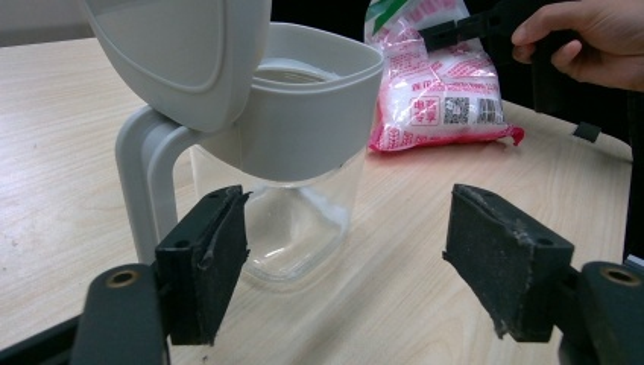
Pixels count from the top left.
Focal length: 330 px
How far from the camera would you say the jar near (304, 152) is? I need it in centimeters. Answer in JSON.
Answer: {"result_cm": 11.8}
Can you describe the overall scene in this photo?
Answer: A clear container with a grey top, handle and raised lid stands on a light wood-grain table, between the two black jaws of a gripper. Behind it is a plastic bag with pink and white printing. At the upper right, a person's hand holds a black device near the bag.
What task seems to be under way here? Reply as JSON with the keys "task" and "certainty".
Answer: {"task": "handling an open container and a plastic bag on a table, possibly to fill the container", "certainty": "medium"}
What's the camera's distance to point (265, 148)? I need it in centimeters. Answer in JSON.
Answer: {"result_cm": 11.5}
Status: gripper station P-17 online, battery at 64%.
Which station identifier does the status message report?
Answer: P-17
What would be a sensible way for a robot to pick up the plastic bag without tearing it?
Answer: Grip it gently, avoiding sharp pinching.
